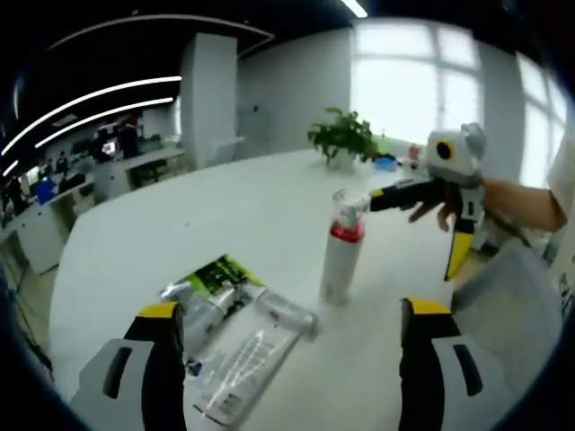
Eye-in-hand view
(1) Can I get the width of the bottle at x=350, y=206? (Unit: inches) Number only.
Solution: 1.6
(2) Need to know the nearer one: the bottle at x=350, y=206 or the potted plant at x=344, y=139.
Solution: bottle
